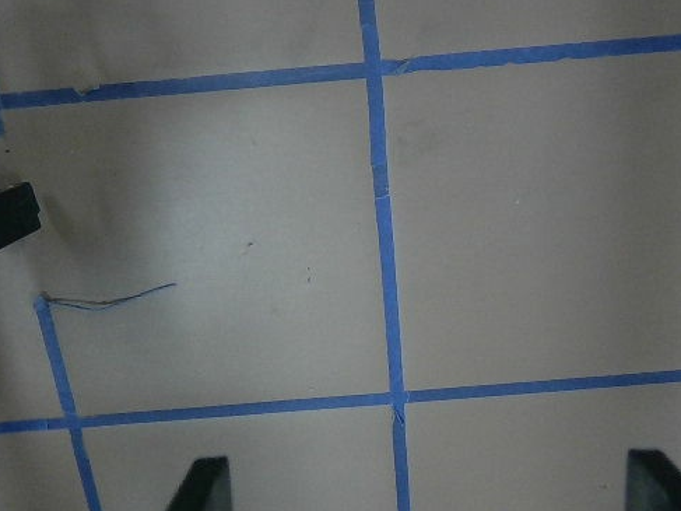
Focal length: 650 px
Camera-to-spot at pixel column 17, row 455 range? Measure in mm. About 519 mm.
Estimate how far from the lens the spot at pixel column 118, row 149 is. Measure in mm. Around 434 mm.
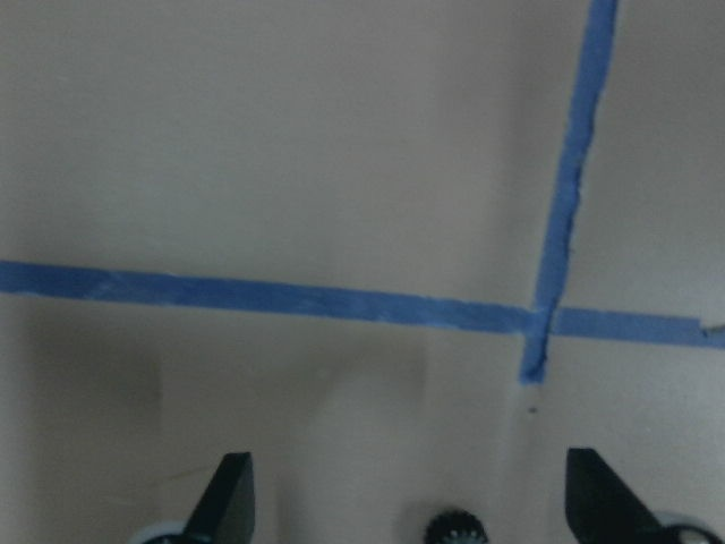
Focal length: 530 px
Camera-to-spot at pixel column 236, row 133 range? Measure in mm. About 147 mm.
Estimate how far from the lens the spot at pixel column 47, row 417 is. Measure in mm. Around 159 mm.
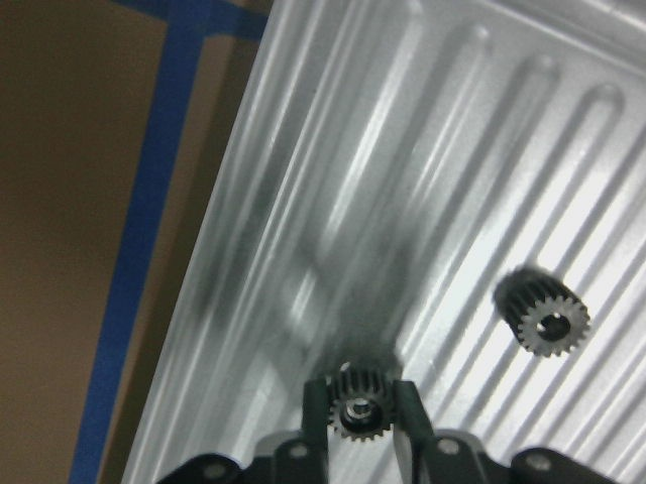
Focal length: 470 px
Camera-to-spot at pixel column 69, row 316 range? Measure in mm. About 152 mm.
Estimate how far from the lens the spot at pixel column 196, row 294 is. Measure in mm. Around 148 mm.
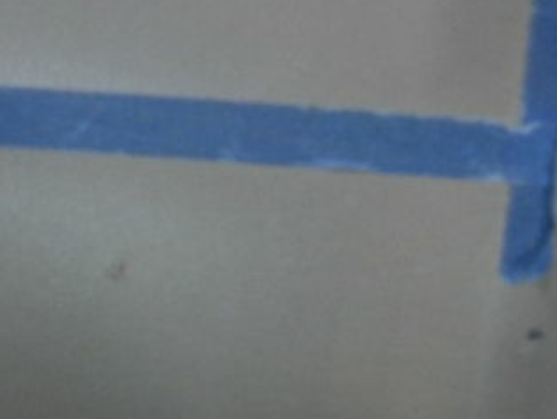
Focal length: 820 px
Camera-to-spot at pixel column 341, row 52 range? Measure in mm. About 139 mm.
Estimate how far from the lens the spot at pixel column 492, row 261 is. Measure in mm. Around 142 mm.
